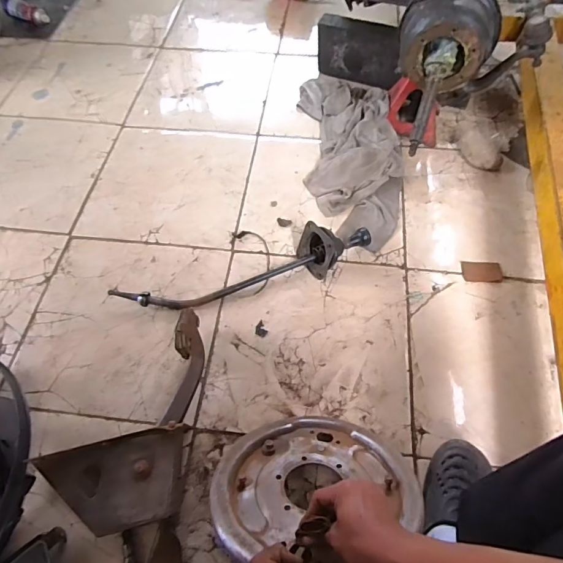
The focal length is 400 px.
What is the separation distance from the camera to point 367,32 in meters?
1.05

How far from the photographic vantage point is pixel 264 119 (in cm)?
110.3

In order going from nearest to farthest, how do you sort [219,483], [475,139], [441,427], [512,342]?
[219,483], [441,427], [512,342], [475,139]

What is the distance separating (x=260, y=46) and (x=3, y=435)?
48.10 inches

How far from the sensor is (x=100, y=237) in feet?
3.00

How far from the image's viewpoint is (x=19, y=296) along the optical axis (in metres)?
0.83

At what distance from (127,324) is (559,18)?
1347mm

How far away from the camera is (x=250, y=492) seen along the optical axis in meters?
0.58

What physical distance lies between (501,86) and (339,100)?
51.1 cm

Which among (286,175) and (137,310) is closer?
(137,310)

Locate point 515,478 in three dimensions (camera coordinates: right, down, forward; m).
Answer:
(0.295, 0.249, 0.502)

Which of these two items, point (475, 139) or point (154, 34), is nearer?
point (475, 139)

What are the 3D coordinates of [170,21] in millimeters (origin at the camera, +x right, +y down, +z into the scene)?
(-364, -853, 1309)

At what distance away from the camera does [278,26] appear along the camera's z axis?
4.413 ft

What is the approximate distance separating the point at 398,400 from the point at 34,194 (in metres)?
0.94

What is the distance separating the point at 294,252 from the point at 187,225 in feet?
0.85

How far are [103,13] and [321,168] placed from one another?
931 millimetres

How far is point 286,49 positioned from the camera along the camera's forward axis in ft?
4.09

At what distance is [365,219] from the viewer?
946 millimetres

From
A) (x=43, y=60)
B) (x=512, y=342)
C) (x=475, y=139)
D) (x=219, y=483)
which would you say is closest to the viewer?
(x=219, y=483)

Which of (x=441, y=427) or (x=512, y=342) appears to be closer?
(x=441, y=427)

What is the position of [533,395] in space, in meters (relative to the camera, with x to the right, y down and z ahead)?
(0.470, 0.213, 0.744)

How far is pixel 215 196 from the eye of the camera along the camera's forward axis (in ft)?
3.21
